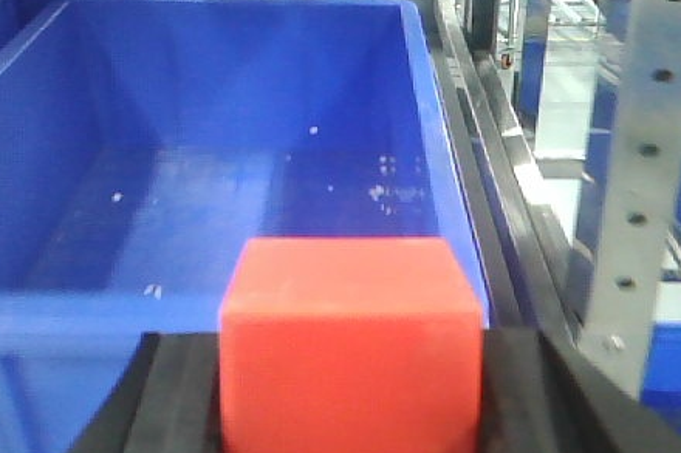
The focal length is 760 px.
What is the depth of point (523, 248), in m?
0.66
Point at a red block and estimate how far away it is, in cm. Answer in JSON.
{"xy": [350, 388], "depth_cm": 9.5}
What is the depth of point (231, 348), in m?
0.09
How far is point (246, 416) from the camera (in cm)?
9.7
